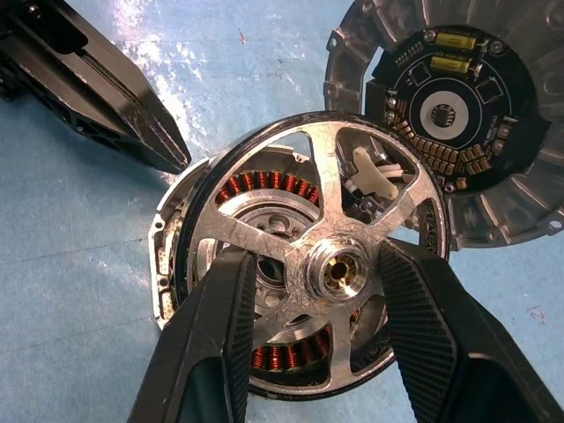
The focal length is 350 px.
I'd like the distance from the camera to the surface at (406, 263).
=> about 8.1 centimetres
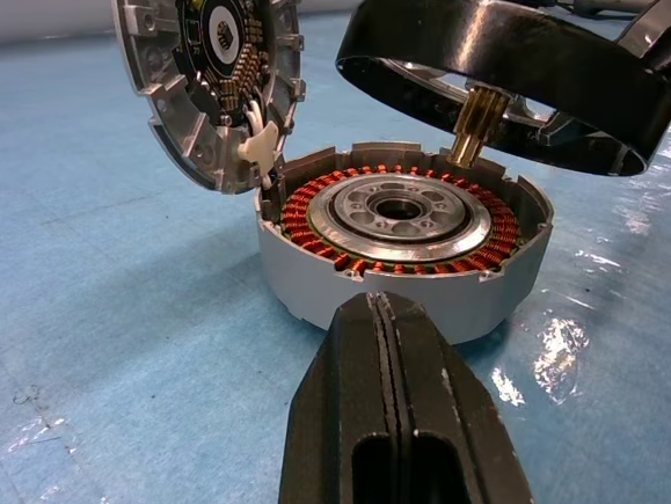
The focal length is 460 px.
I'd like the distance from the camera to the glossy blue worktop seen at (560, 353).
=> about 14.5 centimetres
